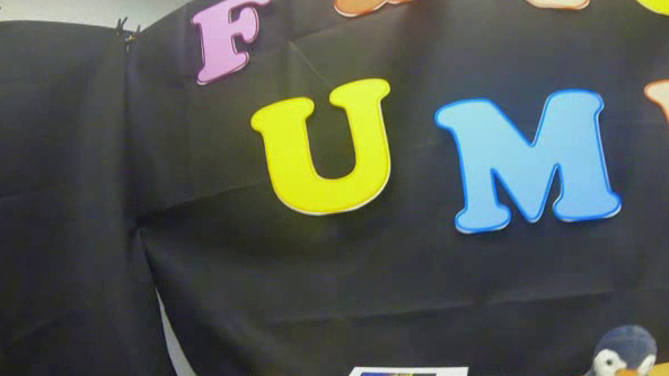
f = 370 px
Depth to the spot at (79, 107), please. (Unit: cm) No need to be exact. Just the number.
88
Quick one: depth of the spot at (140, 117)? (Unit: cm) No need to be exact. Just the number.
106
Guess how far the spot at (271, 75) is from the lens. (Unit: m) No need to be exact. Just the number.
0.89
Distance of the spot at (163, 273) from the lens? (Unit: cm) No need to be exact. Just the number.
101
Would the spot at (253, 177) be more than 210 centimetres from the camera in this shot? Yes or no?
No
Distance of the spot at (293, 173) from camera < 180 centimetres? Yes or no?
Yes
